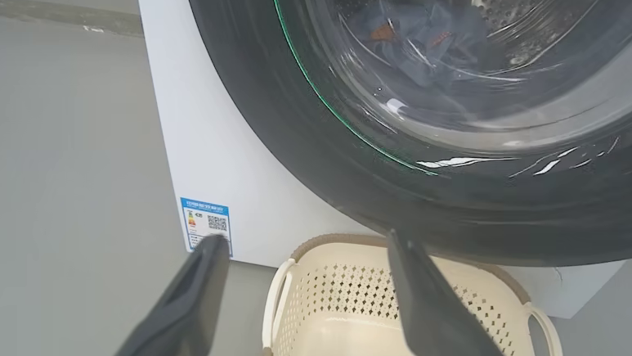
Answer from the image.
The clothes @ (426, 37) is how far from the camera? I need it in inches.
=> About 16.6 in.
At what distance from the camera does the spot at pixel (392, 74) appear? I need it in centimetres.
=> 40.9 cm or so.
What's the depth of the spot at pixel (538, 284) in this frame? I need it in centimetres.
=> Its depth is about 51.6 cm.
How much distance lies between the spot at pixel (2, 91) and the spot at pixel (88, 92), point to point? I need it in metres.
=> Looks like 0.180 m.
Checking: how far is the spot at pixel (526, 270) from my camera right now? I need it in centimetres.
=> 49.9 cm.
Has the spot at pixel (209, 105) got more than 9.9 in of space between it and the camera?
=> Yep
